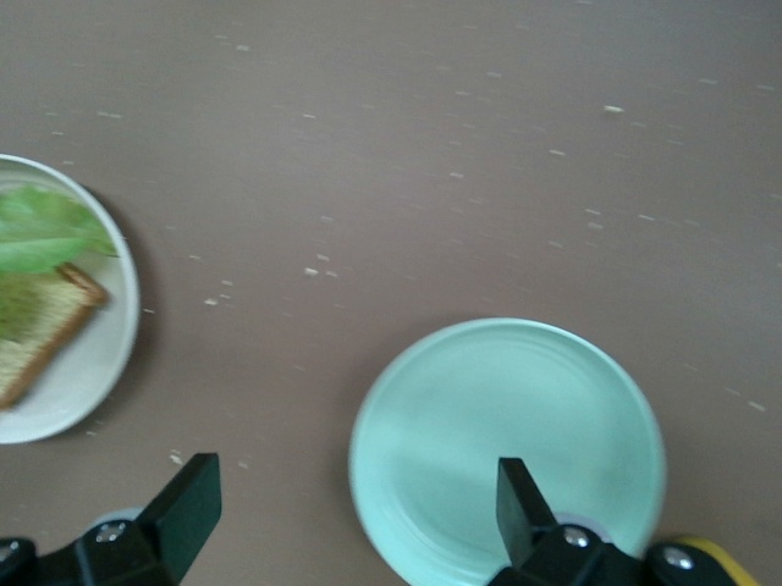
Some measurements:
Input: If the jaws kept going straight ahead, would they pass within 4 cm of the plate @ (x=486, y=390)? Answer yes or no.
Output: no
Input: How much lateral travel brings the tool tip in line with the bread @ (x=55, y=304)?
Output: 22.0 cm to the left
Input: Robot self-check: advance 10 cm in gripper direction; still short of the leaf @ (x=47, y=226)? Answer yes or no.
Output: yes
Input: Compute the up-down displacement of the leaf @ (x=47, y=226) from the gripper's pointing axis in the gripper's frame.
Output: 8.8 cm up
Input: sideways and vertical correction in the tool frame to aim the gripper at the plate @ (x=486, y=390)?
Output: 7.5 cm to the right; 2.3 cm down
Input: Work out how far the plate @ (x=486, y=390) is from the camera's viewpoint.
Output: 32.1 cm
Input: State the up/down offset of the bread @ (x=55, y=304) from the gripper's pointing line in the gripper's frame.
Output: 3.5 cm up
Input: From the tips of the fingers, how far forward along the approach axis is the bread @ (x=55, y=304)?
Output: 16.4 cm
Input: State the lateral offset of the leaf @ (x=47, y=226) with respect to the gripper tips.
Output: 22.5 cm to the left
